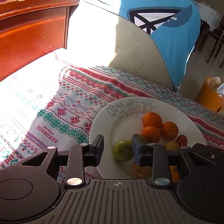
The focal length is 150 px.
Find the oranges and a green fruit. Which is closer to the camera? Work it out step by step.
Oranges: at (151, 120), depth ~ 23.2 cm
Green fruit: at (122, 150), depth ~ 18.4 cm
Comparison: 18.4 < 23.2
Answer: green fruit
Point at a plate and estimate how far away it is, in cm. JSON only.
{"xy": [106, 124], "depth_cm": 22.9}
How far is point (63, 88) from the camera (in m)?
0.276
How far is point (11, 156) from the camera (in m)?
0.154
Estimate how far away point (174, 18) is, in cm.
25.2
